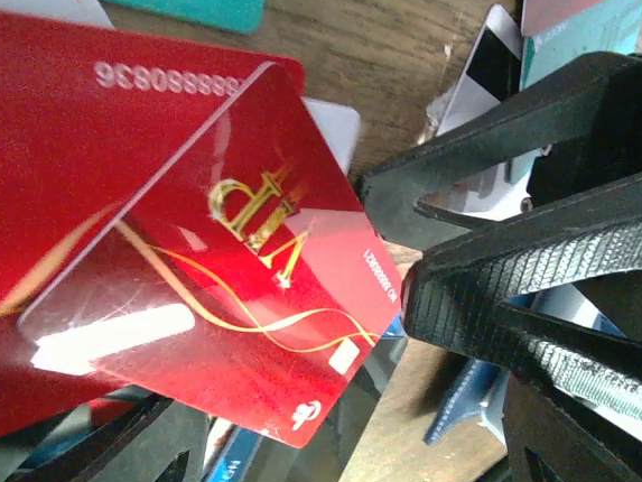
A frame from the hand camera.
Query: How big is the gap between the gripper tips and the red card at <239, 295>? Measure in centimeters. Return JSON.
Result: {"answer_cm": 3.6}
